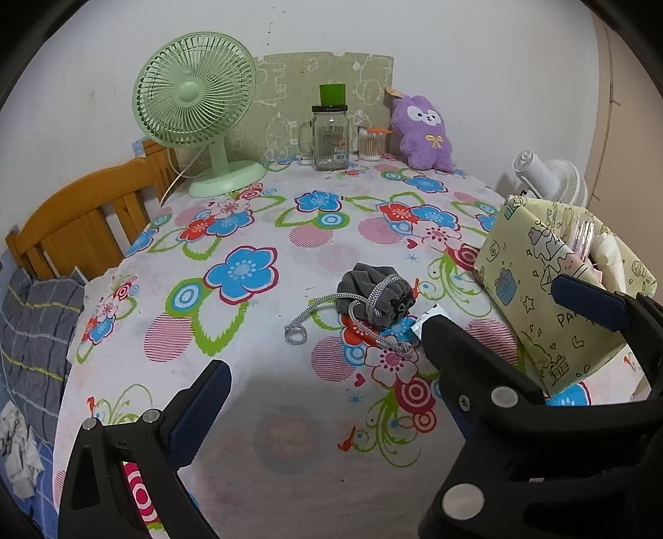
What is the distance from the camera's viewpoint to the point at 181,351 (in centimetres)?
18.7

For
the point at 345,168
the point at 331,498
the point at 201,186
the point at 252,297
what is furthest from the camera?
the point at 345,168

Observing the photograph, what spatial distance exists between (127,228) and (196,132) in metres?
0.447

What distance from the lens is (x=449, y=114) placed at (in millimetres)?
541

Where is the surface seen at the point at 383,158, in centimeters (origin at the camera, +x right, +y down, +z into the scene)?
(12.2, -32.9, 57.1)

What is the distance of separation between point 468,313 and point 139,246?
17.93 inches

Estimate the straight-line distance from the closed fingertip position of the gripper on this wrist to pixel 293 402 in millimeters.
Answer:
58

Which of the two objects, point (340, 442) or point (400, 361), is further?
point (400, 361)

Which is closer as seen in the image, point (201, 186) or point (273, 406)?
point (273, 406)

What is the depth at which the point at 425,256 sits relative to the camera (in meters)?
0.273

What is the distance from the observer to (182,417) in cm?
6.6

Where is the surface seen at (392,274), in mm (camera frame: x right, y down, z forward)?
(46, -12, 197)

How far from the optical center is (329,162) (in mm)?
472

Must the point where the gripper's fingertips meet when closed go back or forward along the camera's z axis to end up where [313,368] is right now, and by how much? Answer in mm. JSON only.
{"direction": "forward", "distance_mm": 48}

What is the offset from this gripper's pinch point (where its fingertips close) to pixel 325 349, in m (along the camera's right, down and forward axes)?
(-0.006, 0.011, 0.061)

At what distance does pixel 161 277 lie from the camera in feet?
0.837

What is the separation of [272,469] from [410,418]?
95 mm

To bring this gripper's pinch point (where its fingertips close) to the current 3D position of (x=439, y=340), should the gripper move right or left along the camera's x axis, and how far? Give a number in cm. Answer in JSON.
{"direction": "right", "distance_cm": 3.6}

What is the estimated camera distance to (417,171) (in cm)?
49.9

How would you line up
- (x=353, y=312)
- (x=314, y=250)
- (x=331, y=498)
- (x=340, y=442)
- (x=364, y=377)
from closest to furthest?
(x=331, y=498), (x=340, y=442), (x=364, y=377), (x=353, y=312), (x=314, y=250)

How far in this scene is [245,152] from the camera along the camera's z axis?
0.541 metres

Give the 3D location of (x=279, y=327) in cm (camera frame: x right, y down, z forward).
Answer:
(-4.5, 3.2, 20.7)

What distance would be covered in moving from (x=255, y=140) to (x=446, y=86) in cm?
53.7

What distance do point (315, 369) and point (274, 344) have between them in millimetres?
40

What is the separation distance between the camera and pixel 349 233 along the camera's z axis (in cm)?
30.6

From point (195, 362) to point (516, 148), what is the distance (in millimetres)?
1039

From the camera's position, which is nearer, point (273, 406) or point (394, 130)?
point (273, 406)
